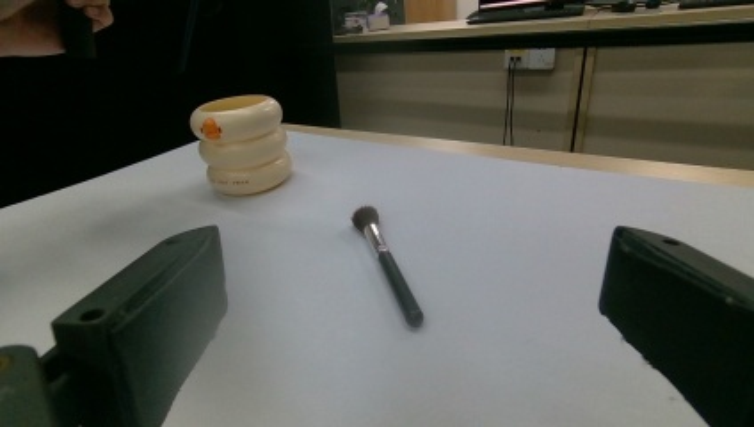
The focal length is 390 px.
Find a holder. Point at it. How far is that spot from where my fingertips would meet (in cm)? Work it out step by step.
Where the fingertips would meet: pixel (407, 235), depth: about 11.2 cm
Holder: pixel (242, 148), depth: about 42.1 cm
Forward = object depth - fingertip depth = 42.1 - 11.2 = 30.9 cm
Right of the fingertips: about -15.5 cm
Down from the fingertips: about -7.7 cm
Straight-line distance = sqrt(forward^2 + right^2 + down^2) = sqrt(30.9^2 + (-15.5)^2 + (-7.7)^2) = 35.4 cm
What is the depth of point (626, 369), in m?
0.202
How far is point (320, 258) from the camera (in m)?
0.325
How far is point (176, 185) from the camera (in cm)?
50.8
